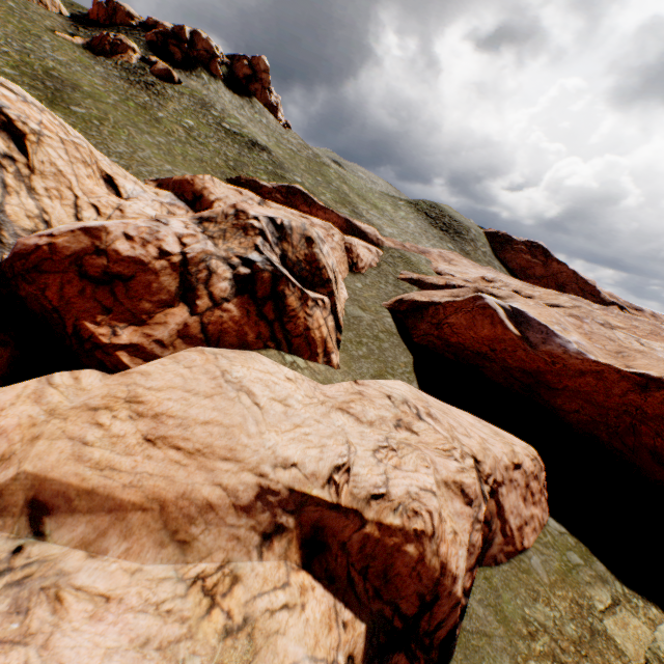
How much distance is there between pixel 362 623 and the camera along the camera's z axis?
27.1 ft

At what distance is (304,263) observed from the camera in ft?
62.0

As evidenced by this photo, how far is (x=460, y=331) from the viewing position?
23.8 m

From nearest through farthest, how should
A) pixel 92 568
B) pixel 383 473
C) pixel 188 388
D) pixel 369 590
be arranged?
pixel 92 568
pixel 369 590
pixel 383 473
pixel 188 388

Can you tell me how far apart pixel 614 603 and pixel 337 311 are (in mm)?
18620

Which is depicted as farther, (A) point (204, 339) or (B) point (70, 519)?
(A) point (204, 339)

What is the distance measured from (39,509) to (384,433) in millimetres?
10220

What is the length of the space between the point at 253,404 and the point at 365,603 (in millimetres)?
6488

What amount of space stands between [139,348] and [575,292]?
70.4 metres

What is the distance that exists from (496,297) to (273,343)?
1847cm

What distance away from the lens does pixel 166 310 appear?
13297mm

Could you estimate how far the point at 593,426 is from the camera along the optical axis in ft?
76.1

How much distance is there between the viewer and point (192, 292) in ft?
45.6

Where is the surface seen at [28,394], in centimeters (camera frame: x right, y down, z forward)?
(-893, 185, 977)

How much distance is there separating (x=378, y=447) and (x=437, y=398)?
389 inches

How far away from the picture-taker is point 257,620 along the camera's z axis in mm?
7191

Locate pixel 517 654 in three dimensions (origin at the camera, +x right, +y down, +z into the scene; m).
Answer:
(6.21, 10.79, 11.12)

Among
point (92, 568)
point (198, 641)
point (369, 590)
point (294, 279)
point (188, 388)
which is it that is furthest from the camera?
point (294, 279)

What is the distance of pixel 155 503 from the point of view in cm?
854

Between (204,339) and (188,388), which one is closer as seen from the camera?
(188,388)

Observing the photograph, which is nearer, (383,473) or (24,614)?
(24,614)

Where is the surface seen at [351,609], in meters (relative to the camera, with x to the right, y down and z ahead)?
(0.49, 7.03, 8.41)

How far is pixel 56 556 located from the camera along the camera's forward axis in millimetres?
7379
